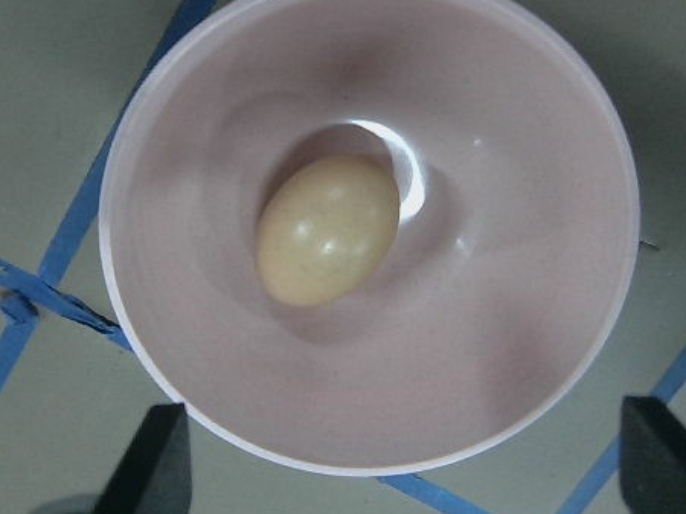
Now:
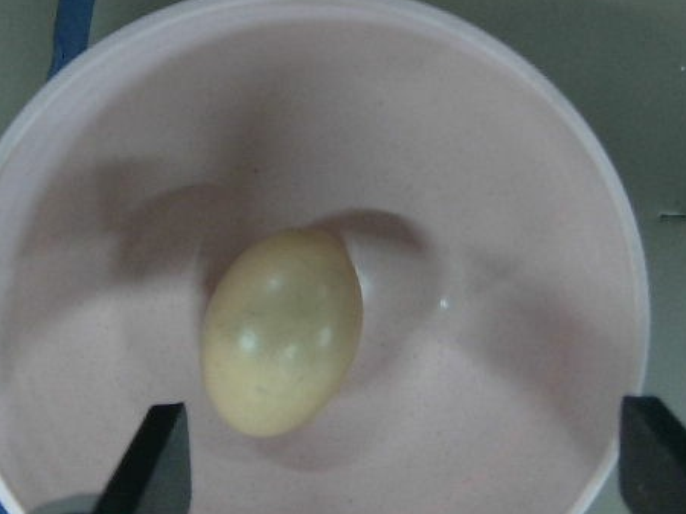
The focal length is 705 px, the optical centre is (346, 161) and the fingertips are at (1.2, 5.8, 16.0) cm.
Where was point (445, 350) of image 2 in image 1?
[442, 286]
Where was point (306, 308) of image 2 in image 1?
[358, 219]
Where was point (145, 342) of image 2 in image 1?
[214, 201]
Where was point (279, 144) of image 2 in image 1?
[373, 84]
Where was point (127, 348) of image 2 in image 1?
[200, 201]
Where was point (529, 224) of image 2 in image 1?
[548, 214]
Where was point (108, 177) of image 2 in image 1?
[239, 72]
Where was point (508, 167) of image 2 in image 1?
[550, 165]
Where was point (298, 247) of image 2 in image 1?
[364, 171]
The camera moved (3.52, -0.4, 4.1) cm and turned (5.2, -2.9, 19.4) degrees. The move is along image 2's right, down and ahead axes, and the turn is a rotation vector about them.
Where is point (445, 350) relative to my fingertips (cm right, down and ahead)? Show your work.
In image 1: (442, 286)
Lens distortion: small
With the camera's turn undone = (442, 286) rotated by (-5.2, 2.9, -19.4) degrees = (528, 307)
Parallax in x = 528 − 445 = 83 px
Pixels from centre = 528 − 346 = 182 px
Depth = (focal length × move right − pixels from centre × move ahead) / parallax = (705 × 3.52 − 182 × 4.1) / 83 = (2481.6 − 746.2) / 83 = 1735.4 / 83 = 20.9 cm
Right of the camera = (x − centre x) × depth / focal length = (445 − 346) × 20.9 / 705 = 2.9 cm
Down from the camera = (y − centre y) × depth / focal length = (350 − 161) × 20.9 / 705 = 5.6 cm
Offset = (right, down, depth) − fingertips = (2.9, 5.6, 20.9) − (1.2, 5.8, 16.0) = (1.7, -0.2, 4.9) cm
If I closed now, would that point be between the fingertips? no
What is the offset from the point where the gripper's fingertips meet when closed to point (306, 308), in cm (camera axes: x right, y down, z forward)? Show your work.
In image 1: (358, 219)
Lens distortion: small
With the camera's turn undone = (358, 219) rotated by (-5.2, 2.9, -19.4) degrees = (423, 270)
Parallax in x = 423 − 306 = 117 px
Pixels from centre = 423 − 346 = 77 px
Depth = (focal length × move right − pixels from centre × move ahead) / parallax = (705 × 3.52 − 77 × 4.1) / 117 = (2481.6 − 315.7) / 117 = 2165.9 / 117 = 18.5 cm
Right of the camera = (x − centre x) × depth / focal length = (306 − 346) × 18.5 / 705 = -1.0 cm
Down from the camera = (y − centre y) × depth / focal length = (308 − 161) × 18.5 / 705 = 3.9 cm
Offset = (right, down, depth) − fingertips = (-1.0, 3.9, 18.5) − (1.2, 5.8, 16.0) = (-2.2, -1.9, 2.5) cm
If I closed now, would that point be between the fingertips? no
